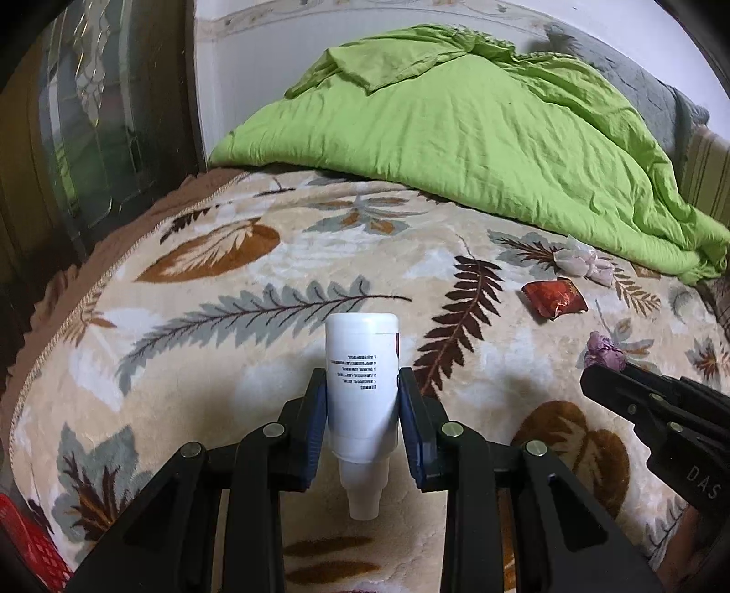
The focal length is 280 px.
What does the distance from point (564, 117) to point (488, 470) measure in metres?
0.710

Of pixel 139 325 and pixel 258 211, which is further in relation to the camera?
pixel 258 211

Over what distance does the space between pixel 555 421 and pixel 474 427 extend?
69mm

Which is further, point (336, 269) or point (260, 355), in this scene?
point (336, 269)

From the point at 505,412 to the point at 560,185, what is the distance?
46.7cm

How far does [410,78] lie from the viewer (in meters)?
0.403

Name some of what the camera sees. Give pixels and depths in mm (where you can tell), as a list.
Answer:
- leaf-patterned plush bed blanket (227, 365): 176 mm
- red label (398, 345)

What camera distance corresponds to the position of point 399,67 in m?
0.387

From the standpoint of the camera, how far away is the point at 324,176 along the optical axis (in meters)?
0.444

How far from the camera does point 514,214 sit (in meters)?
0.390

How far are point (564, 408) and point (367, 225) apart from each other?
0.955 feet

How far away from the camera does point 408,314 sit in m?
0.212

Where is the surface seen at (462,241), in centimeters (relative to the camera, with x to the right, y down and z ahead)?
(11.3, -7.0, 30.0)

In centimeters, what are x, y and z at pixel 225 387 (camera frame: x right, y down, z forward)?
(-9.1, 5.5, 16.3)

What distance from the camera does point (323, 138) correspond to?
40.7 cm

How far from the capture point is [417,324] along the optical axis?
20.8 cm

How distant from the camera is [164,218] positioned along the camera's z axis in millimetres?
344

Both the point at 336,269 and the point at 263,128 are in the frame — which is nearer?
the point at 336,269
